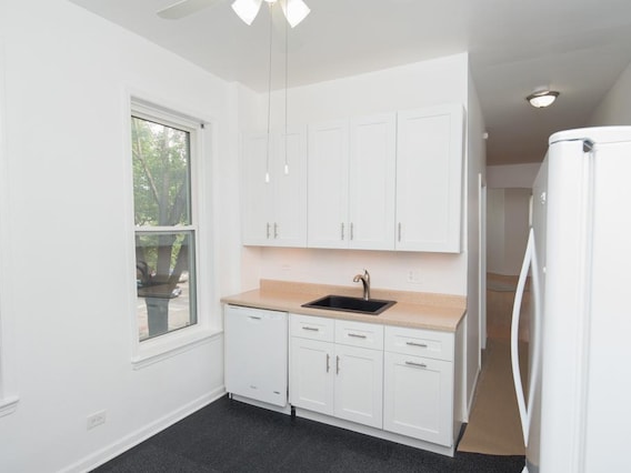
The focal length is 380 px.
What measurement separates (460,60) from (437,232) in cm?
131

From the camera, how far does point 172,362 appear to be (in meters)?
2.81

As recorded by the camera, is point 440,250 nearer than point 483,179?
Yes

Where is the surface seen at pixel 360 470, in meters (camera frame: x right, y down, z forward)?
(0.27, 1.41, 2.32)

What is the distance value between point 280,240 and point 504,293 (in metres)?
5.48

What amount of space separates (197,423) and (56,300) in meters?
1.40

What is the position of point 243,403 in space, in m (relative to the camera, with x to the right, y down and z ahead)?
(-0.60, 1.40, 3.16)

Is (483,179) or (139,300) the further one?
(483,179)

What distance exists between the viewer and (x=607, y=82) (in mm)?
3530

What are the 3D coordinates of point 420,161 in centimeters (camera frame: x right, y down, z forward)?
(74, -53, 273)

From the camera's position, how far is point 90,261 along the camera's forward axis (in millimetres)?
2261

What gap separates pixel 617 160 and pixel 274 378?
8.46ft

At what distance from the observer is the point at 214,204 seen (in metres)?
3.23

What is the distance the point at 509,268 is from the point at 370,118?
23.6 feet

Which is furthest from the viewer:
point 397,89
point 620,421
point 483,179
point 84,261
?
point 483,179

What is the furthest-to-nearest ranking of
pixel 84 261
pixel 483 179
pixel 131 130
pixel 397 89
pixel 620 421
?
1. pixel 483 179
2. pixel 397 89
3. pixel 131 130
4. pixel 84 261
5. pixel 620 421

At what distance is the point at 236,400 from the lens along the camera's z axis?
3207 mm

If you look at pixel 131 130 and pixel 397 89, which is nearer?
pixel 131 130

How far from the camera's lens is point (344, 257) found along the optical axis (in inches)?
133

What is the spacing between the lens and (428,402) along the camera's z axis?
8.08 ft

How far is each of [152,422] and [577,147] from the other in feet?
9.49

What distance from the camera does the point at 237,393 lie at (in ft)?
10.3

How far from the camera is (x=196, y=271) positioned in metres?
3.22
